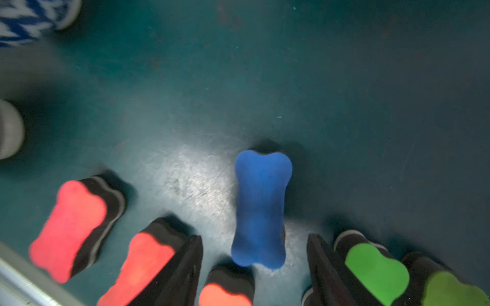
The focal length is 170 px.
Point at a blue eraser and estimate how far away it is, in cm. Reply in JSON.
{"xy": [264, 172], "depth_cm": 11.0}
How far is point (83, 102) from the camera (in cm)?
14.2
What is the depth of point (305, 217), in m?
0.130
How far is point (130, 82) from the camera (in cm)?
13.7
